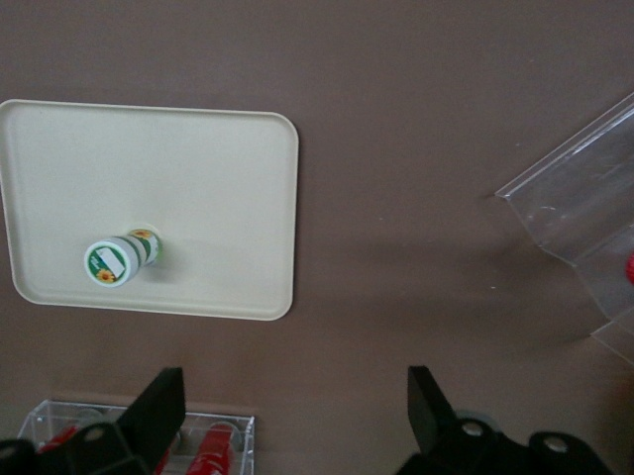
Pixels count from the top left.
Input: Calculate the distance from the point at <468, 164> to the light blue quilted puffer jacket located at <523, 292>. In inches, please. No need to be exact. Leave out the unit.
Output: Not in the image.
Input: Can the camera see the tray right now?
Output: Yes.
